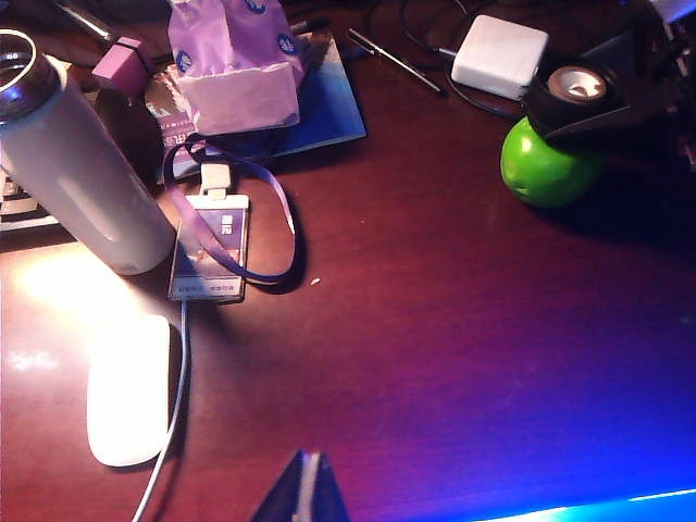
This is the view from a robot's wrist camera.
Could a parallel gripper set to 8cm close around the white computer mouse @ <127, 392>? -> yes
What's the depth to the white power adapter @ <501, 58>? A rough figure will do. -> 49cm
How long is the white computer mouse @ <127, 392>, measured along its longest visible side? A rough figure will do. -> 11cm
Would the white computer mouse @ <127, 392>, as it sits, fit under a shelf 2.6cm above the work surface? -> yes
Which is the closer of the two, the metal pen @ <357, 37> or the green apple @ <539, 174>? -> the green apple
